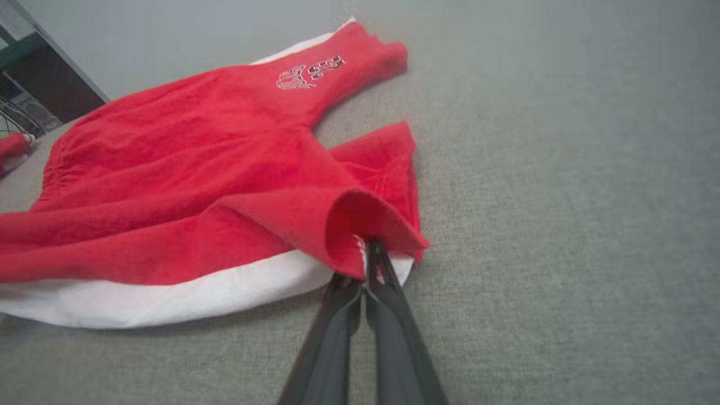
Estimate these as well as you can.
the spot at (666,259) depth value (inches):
3.8
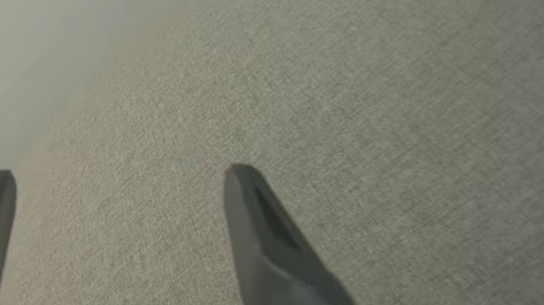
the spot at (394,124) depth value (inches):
8.3
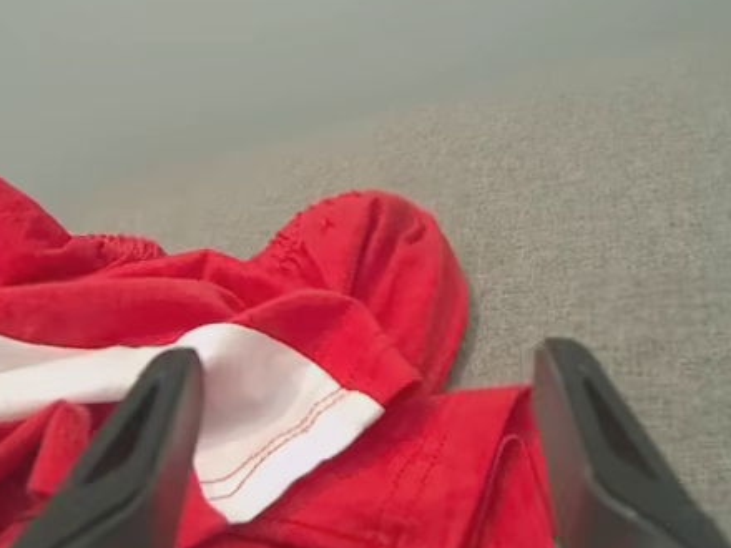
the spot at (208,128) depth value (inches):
31.8
